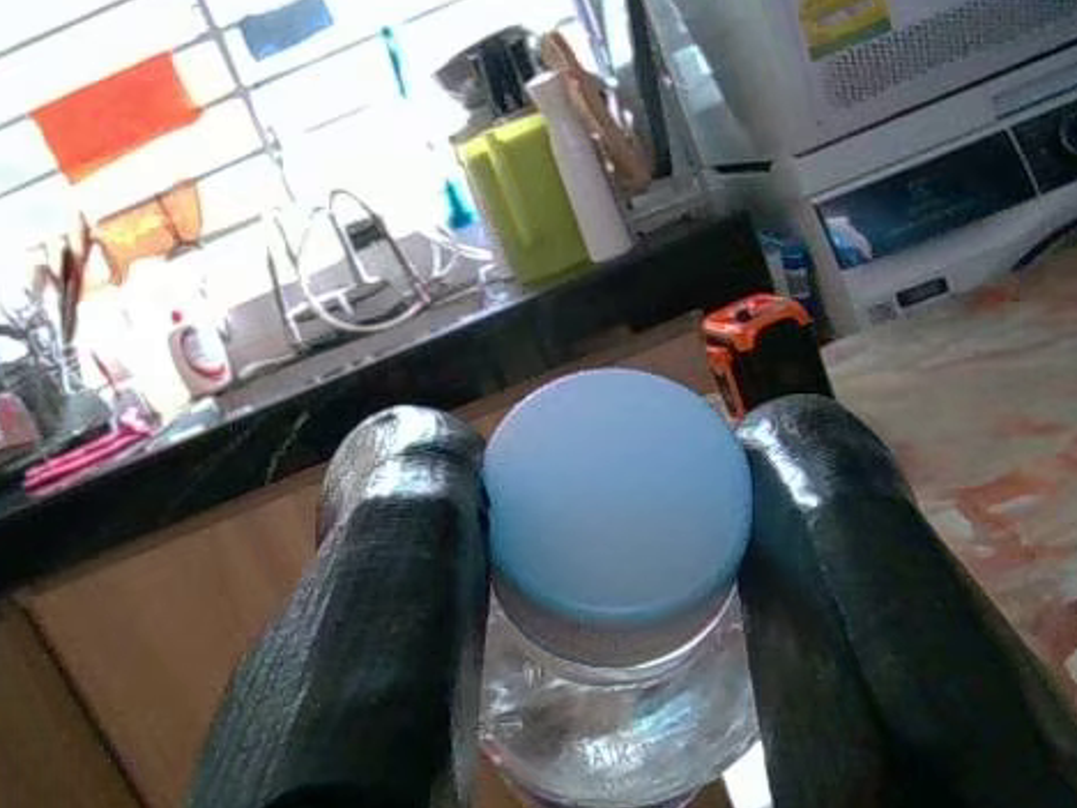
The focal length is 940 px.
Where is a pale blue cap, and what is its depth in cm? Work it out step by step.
Location: (615, 470)
Opposite edges: (616, 369), (616, 661)
Apparent size = 661 − 369 = 292 px
Physical size ≈ 3.1 cm
Distance = focal length × physical size / apparent size = 940 × 3.1 / 292 = 10.0 cm
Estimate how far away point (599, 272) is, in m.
1.057
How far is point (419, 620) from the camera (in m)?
0.066
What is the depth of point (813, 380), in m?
0.605
